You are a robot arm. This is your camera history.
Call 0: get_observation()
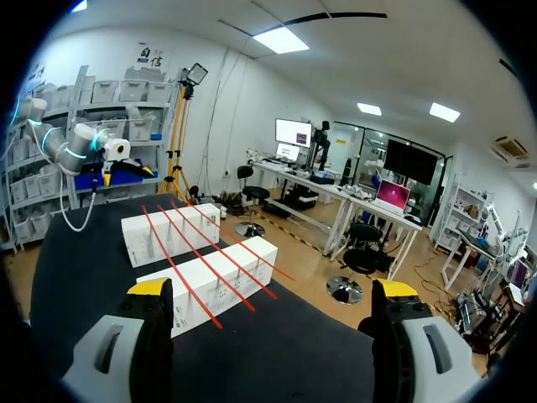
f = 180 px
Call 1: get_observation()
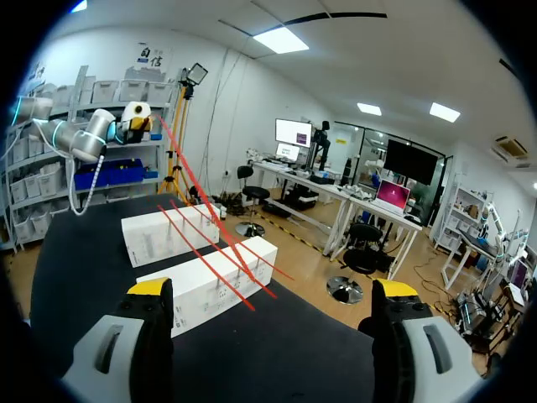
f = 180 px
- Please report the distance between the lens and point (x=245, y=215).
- Estimated at 257 cm.
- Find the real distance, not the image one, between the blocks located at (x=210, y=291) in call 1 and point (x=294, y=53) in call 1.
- roughly 313 cm
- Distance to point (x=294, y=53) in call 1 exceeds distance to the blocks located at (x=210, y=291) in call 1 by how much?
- Around 178 cm deeper.
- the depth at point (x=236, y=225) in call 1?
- About 223 cm.
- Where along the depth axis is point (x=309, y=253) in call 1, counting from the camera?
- Somewhere near 194 cm.
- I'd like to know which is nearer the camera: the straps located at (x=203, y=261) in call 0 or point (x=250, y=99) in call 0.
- I'd say the straps located at (x=203, y=261) in call 0.
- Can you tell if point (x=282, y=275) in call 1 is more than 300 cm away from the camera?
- No
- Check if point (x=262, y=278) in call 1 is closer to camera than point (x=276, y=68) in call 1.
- Yes
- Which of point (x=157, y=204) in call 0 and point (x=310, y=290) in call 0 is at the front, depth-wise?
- Point (x=157, y=204) in call 0 is closer.
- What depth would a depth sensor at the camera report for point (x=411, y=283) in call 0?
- Point (x=411, y=283) in call 0 sits about 152 cm away.
